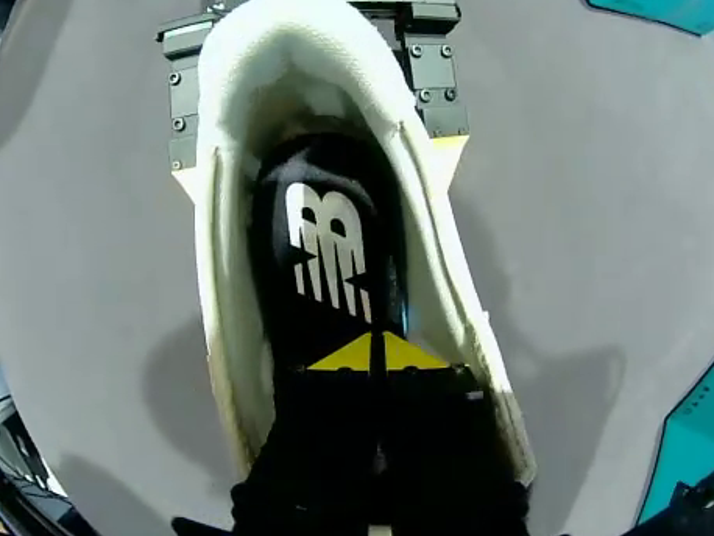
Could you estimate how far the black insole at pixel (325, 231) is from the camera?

~13.1 centimetres

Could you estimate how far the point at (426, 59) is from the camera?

~11.8 centimetres

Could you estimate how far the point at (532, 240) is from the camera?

~17.5 centimetres

